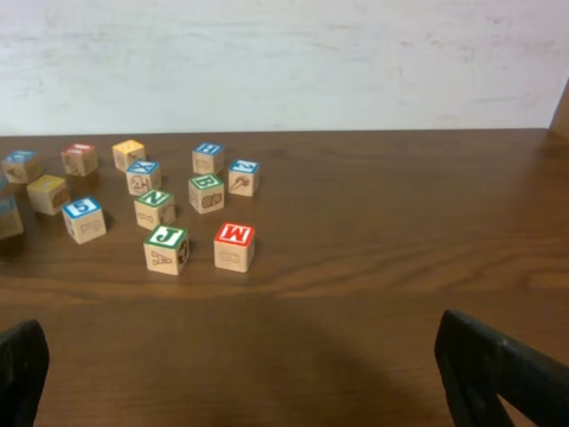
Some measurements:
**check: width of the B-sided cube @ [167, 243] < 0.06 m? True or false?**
true

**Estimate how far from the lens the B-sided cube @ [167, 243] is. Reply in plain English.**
The distance from the camera to the B-sided cube @ [167, 243] is 0.327 m.

